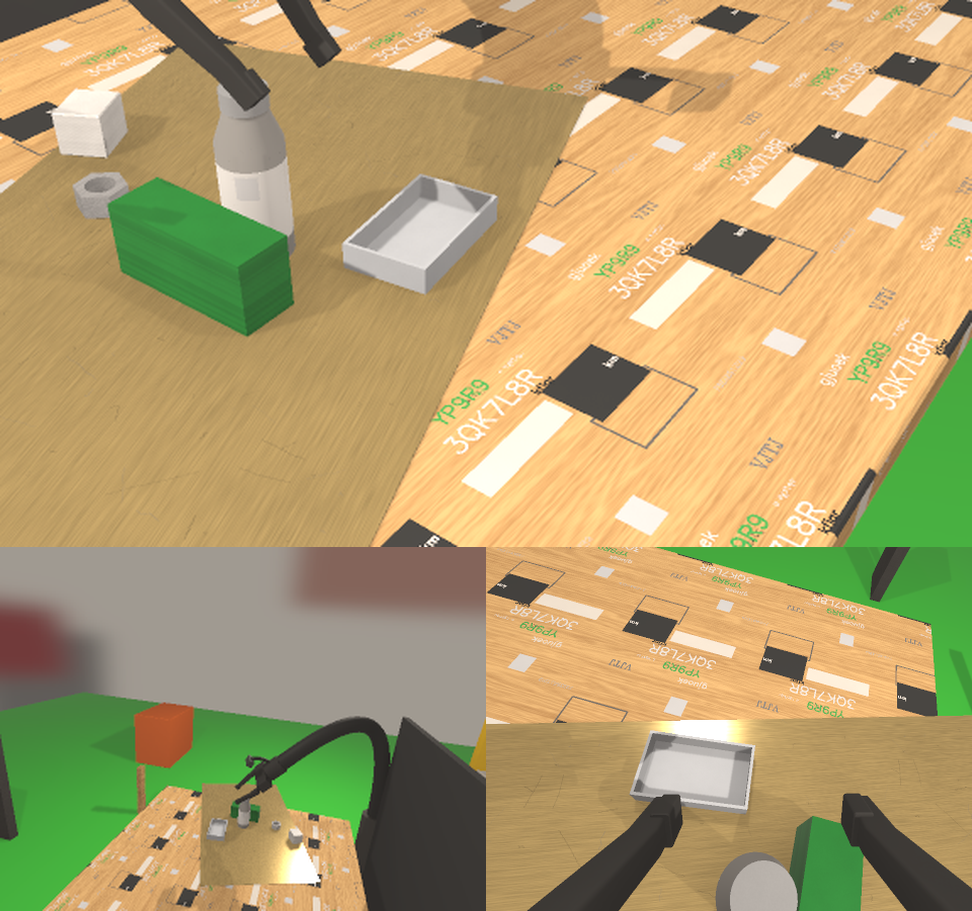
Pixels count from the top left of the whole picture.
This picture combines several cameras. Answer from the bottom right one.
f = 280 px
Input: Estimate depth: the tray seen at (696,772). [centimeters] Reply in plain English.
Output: Looking through the camera, the tray seen at (696,772) is about 27 cm away.
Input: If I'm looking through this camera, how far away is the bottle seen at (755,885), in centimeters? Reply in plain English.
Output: The depth of the bottle seen at (755,885) is 13 cm.
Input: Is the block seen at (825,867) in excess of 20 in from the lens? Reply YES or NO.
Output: NO.
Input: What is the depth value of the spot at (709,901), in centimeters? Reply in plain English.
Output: Relative to the camera, the spot at (709,901) sits at a depth of 22 cm.
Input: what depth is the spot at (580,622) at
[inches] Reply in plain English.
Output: The z-distance from the camera to the spot at (580,622) is 14 in.
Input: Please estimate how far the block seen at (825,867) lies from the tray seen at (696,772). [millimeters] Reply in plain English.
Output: The Euclidean distance from the block seen at (825,867) to the tray seen at (696,772) measures 137 mm.
